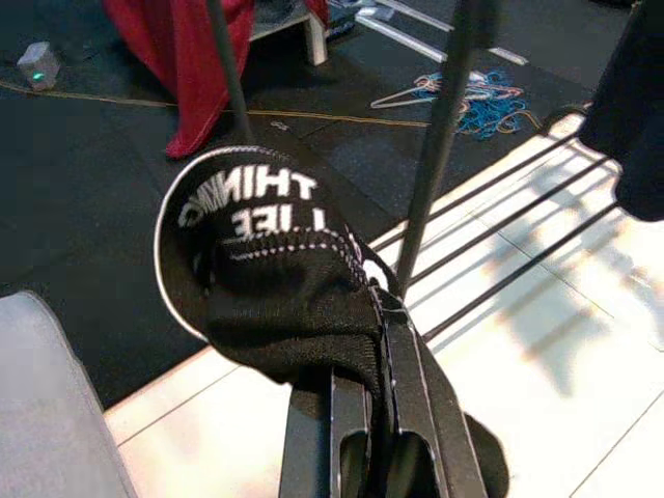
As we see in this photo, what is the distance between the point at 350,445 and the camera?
0.215 feet

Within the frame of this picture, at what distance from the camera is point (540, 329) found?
90.7 centimetres

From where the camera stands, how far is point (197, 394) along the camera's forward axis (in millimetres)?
846

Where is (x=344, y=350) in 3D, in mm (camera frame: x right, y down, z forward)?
(2, 19, 77)

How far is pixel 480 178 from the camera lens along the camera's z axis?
1202 mm

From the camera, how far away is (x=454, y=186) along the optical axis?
118.0 cm

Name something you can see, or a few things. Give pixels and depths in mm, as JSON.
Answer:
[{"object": "black garment", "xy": [269, 269], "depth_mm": 81}]

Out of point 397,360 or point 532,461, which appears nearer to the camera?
point 397,360

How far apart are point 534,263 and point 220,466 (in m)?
0.80

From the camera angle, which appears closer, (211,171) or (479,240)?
(211,171)

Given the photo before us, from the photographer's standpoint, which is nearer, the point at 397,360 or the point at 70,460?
the point at 397,360

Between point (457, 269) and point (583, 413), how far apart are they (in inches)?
15.15

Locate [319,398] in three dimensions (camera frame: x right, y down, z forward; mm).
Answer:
(-3, 26, 73)

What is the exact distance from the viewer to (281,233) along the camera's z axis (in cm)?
8.2

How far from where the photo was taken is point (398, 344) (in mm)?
80

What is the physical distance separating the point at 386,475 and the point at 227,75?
605 mm

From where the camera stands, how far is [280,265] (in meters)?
0.08

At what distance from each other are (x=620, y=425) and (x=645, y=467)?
0.230ft
